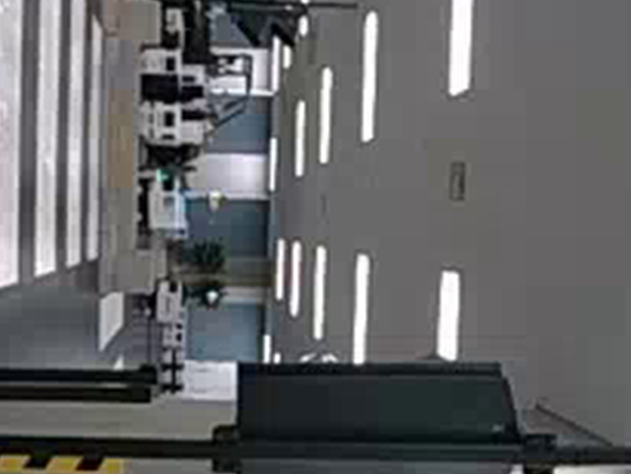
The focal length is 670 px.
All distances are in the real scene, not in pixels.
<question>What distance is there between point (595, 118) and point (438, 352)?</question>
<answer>2.14 meters.</answer>
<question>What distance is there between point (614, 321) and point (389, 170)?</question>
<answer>3.50 meters.</answer>
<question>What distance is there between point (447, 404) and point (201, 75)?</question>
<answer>9.20 meters.</answer>
